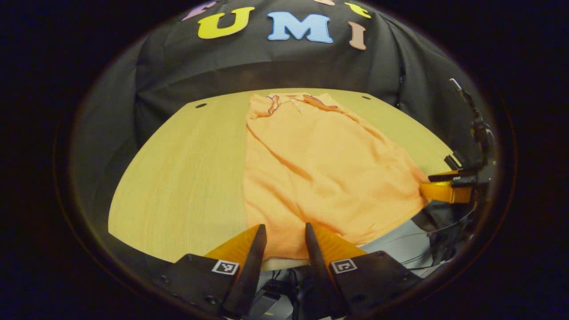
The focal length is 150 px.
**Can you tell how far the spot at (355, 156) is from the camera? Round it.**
0.25 m.

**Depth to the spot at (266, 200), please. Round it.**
0.18 m.

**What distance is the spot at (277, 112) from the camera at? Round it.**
0.39 m.

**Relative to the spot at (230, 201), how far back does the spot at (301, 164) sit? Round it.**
0.04 m.

